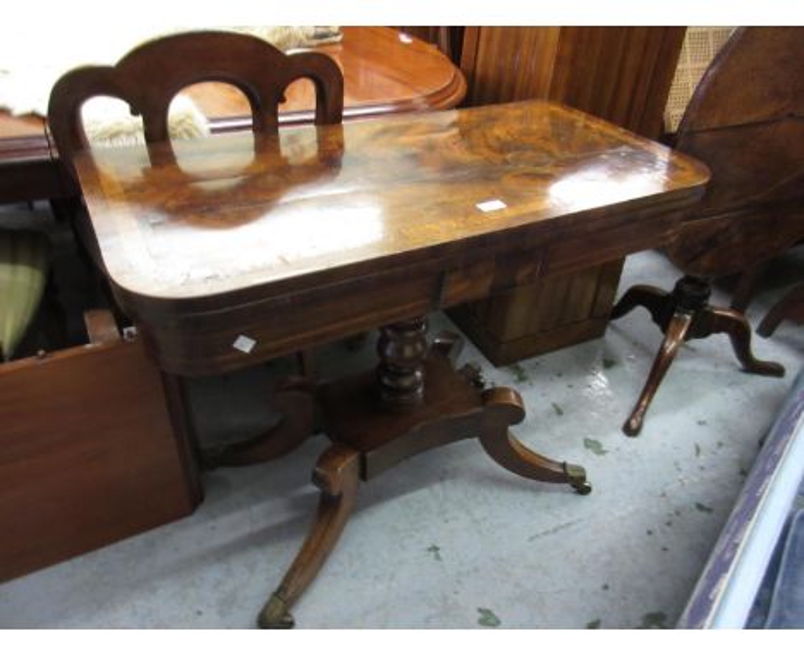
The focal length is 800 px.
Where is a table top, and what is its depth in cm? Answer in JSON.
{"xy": [365, 195], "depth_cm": 111.5}
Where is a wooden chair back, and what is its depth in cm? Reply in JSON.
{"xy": [189, 69], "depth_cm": 117.5}
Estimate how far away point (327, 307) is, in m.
0.993
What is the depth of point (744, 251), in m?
1.686
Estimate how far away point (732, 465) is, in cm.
168.2
